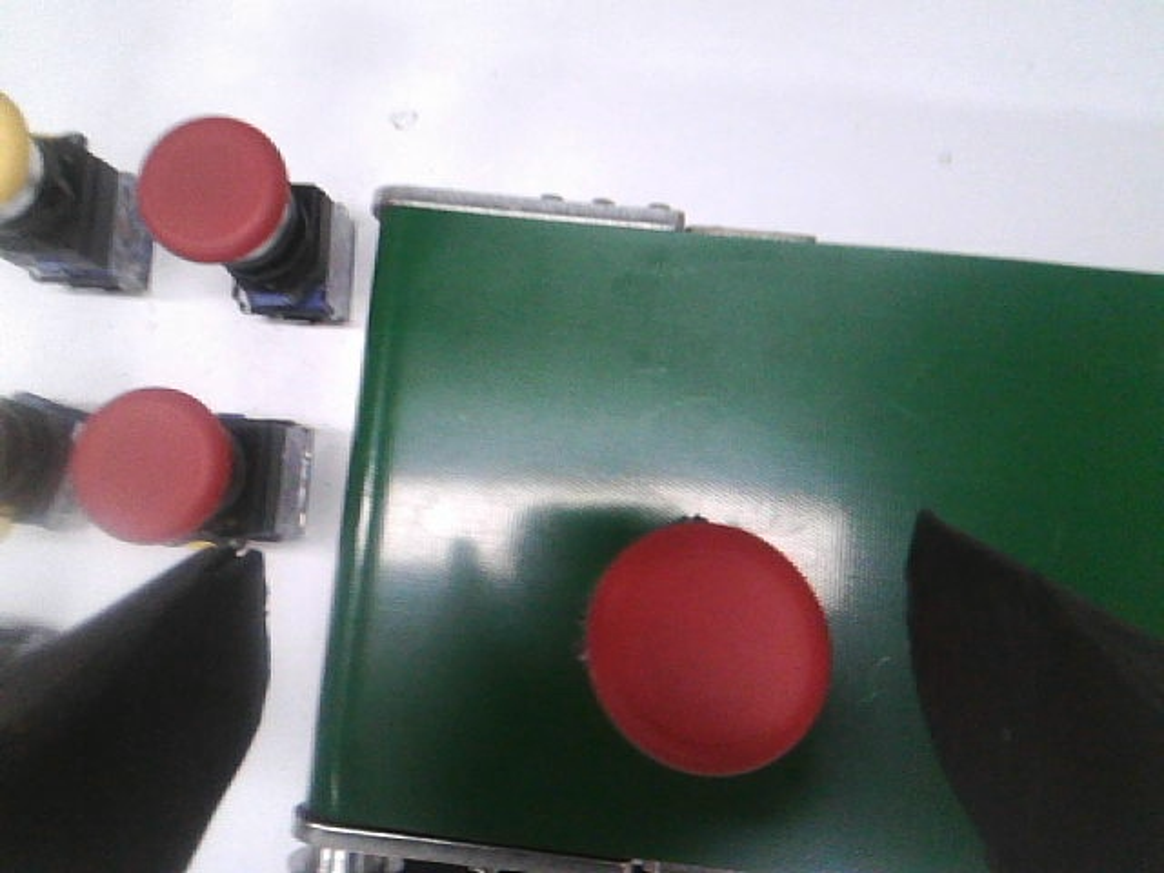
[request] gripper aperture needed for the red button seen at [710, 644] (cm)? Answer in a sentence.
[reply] The physical width of the red button seen at [710, 644] comes out to 3.6 cm.
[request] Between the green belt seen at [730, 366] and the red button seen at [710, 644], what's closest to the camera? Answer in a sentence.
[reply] Of the green belt seen at [730, 366] and the red button seen at [710, 644], the camera is closer to the red button.
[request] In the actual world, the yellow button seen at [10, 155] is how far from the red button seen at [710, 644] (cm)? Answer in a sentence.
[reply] The vector from the yellow button seen at [10, 155] to the red button seen at [710, 644] has a length of 21.6 cm.
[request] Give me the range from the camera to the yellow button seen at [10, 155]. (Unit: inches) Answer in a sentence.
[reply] From the lens, the yellow button seen at [10, 155] is about 9.0 in away.
